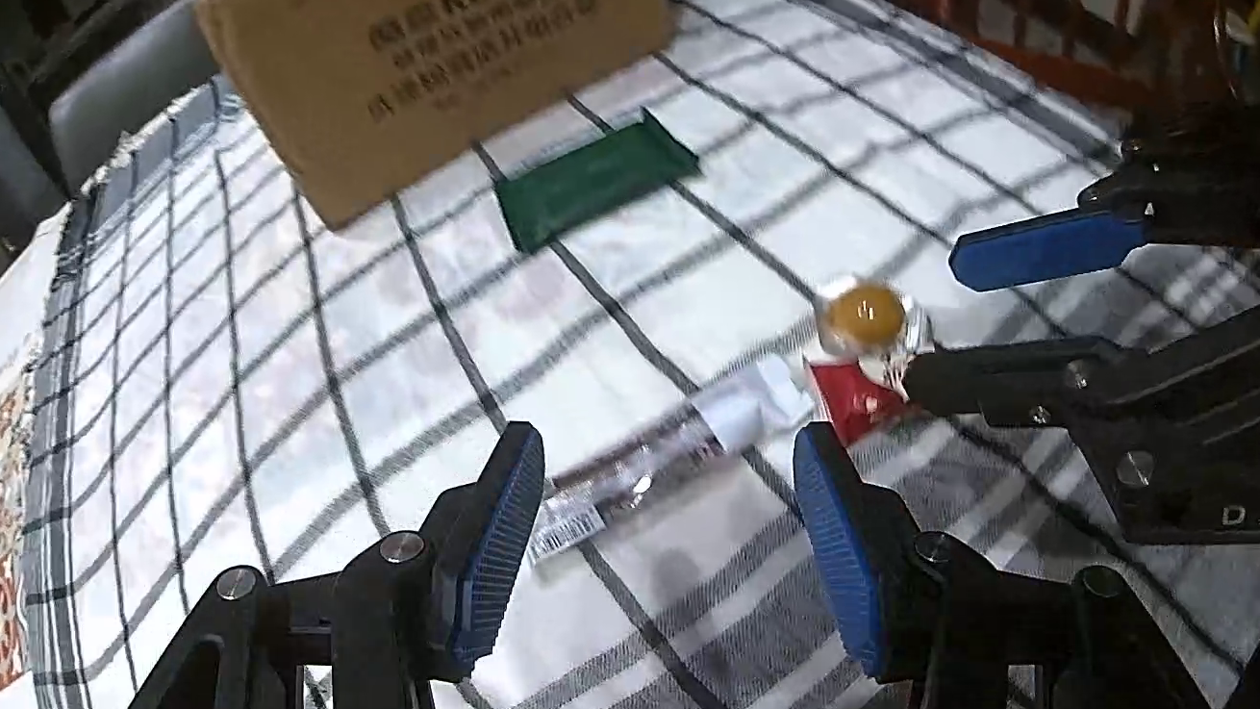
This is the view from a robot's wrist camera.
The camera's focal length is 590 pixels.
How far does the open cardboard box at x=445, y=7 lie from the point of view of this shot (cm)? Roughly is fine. around 24 cm
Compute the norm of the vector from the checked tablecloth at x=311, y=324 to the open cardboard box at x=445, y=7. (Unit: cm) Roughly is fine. around 17 cm
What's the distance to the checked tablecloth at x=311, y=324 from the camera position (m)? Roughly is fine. around 0.25 m
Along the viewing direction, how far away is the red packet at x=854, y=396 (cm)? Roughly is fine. around 18 cm
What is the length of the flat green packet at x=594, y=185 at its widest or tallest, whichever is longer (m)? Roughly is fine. around 0.09 m
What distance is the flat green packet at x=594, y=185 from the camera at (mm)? around 266 mm
